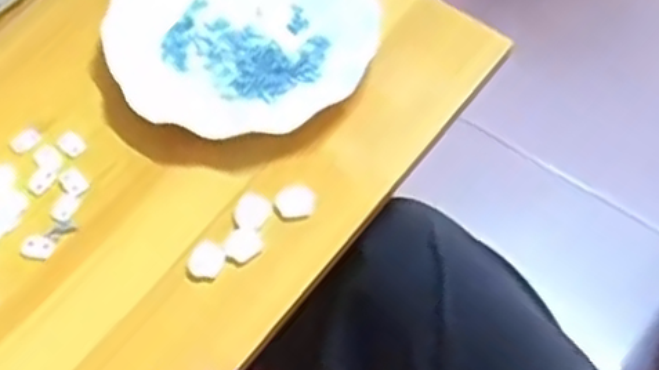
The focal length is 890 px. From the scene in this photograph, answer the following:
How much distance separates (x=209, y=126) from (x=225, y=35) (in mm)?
85

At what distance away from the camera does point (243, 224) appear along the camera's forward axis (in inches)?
21.63

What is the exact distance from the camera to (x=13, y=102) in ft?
1.964

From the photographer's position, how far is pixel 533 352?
1.860ft

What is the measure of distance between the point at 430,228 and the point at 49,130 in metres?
0.263

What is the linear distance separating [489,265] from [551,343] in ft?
0.205

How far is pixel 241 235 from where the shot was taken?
54.7cm

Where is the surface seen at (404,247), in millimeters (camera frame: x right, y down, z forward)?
(48, 41, 581)

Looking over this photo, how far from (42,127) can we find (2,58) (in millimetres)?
73

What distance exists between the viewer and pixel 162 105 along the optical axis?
58.2 cm

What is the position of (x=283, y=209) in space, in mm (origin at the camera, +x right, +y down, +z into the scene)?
(-29, 15, 555)

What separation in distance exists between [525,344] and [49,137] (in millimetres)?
339

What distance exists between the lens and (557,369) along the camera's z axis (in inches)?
22.21

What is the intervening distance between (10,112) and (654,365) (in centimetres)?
77.5

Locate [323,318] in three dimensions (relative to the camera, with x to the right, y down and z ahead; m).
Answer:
(-0.004, 0.088, 0.583)

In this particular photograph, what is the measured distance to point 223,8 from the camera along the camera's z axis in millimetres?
639

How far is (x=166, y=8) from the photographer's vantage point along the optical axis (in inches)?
24.86

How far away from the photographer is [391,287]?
56.9cm
